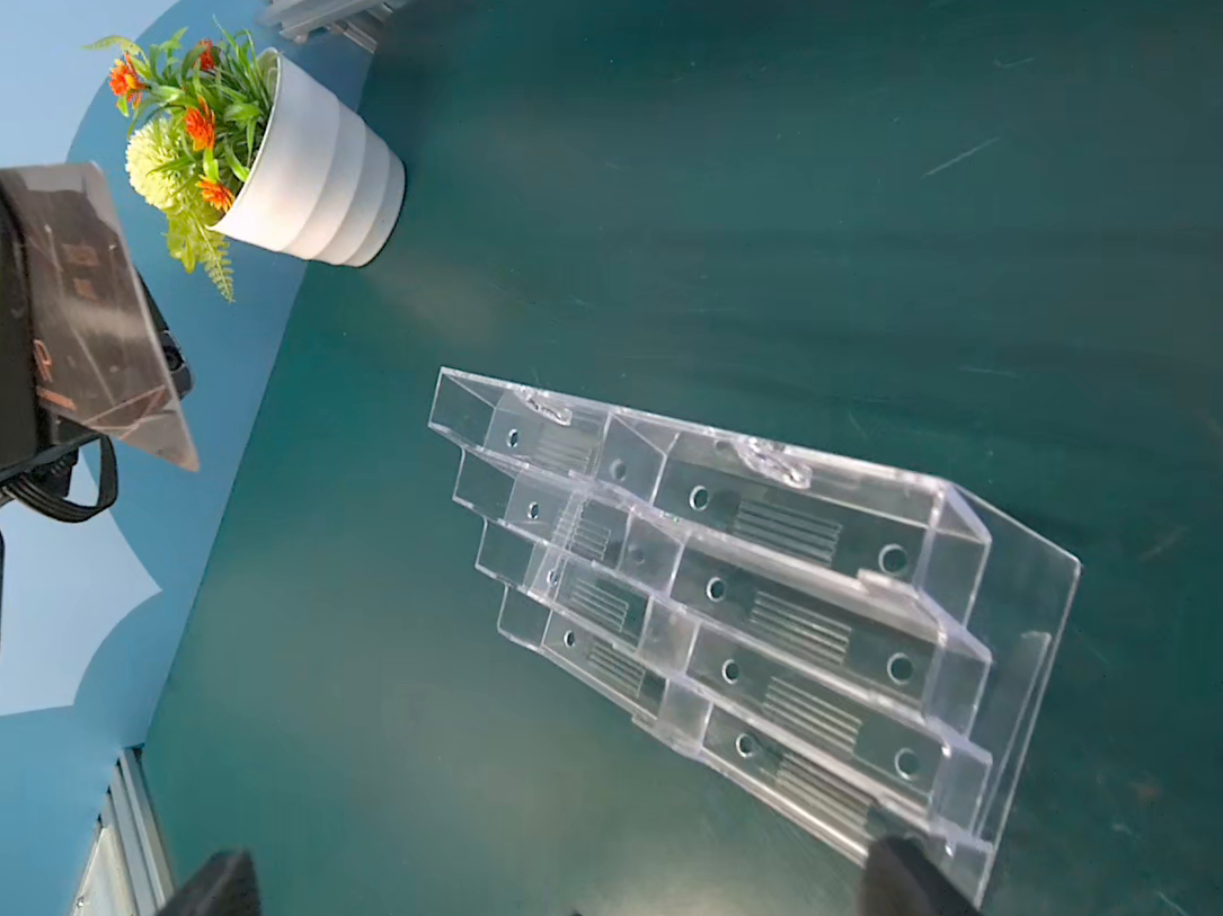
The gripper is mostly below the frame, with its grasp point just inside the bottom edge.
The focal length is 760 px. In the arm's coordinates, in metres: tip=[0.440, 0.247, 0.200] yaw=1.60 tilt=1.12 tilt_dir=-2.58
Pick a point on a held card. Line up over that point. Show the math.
Held card: pixel (86, 323)
Spot straight below the gripper: (1009, 841)
Error right in the picture: about -0.085 m
Error up in the picture: about 0.098 m
Picture right, in the arm's axes = (cos(yaw), sin(yaw)) = (cos(1.60), sin(1.60)) = (-0.029, 1.000)
Picture up, in the arm's axes = (-sin(yaw), cos(yaw)) = (-1.000, -0.029)
Move = error right * picture right + error up * picture up = -0.085 * (-0.029, 1.000) + 0.098 * (-1.000, -0.029) = (-0.096, -0.088) m
New position = tip + move = (0.440, 0.247) + (-0.096, -0.088) = (0.344, 0.159) m
Length of the move = sqrt((-0.096)^2 + (-0.088)^2) = 0.130 m
Lined up before moving (within 0.02 m)? 0.130 >= 0.02, so no
